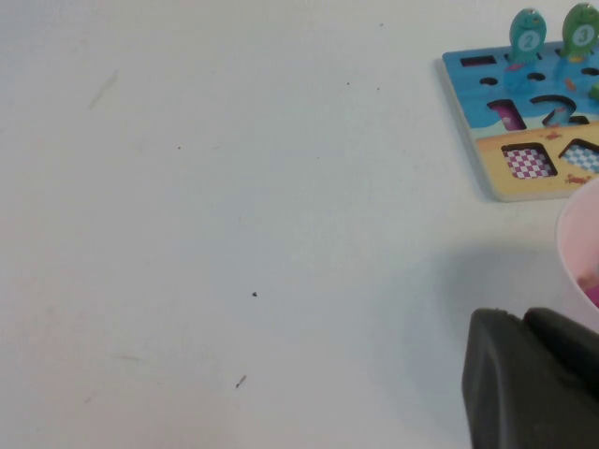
Q: Looking at this photo, what's the depth of the point at 516,334 (cm)? Digits only.
A: 9.9
Q: The point at 366,388 or the point at 444,34: which one is nearer the camera?
A: point at 366,388
Q: The point at 202,212 closer than 75cm to the lens?
A: yes
Q: Quick check: how far is the point at 525,267 from the point at 70,314 (cm)? Digits only.
A: 22.7
Q: Please report the distance between the lens and the point at 100,436. I need it in cm. Digits only.
A: 23.7
Q: From the camera's point of view, is the point at 525,267 more than 10cm away?
A: yes
Q: So how far away from us is the point at 70,314 in this picture (cm)? Digits only.
A: 28.9
Q: Estimate the distance that separates the point at 100,436 and the point at 516,334. I need it in cm. Digits only.
A: 19.5
